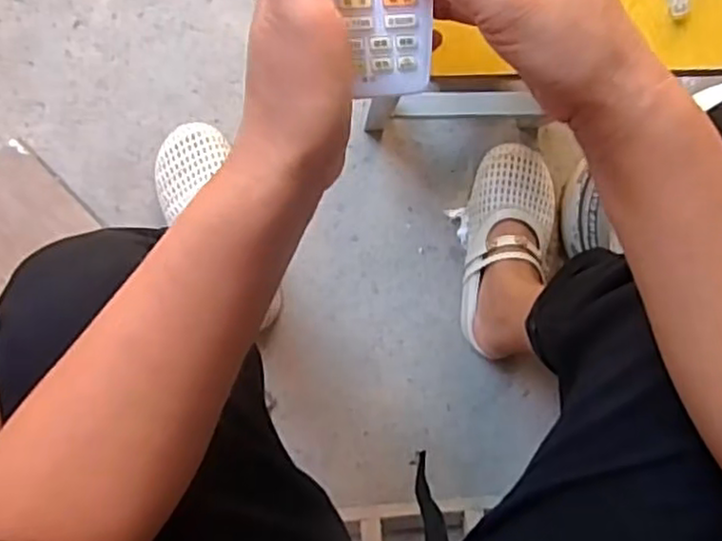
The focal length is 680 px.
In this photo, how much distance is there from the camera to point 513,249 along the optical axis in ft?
2.495

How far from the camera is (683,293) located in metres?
0.303

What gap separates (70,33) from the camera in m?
0.813

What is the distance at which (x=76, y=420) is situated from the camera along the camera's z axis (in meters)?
0.294

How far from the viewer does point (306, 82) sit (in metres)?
0.253

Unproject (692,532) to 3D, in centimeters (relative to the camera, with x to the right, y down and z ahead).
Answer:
(18.3, 14.2, 37.5)

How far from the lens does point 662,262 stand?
0.303 metres

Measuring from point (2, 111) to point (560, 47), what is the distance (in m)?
0.757

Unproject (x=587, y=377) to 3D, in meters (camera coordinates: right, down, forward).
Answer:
(0.147, 0.067, 0.437)

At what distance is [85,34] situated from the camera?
0.813 metres

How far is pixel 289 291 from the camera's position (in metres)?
0.845

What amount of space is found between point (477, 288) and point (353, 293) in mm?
153

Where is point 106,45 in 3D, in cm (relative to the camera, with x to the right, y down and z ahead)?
(-30.2, -27.4, 81.5)

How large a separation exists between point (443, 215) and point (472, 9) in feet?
1.892

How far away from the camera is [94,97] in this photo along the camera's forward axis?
818 millimetres
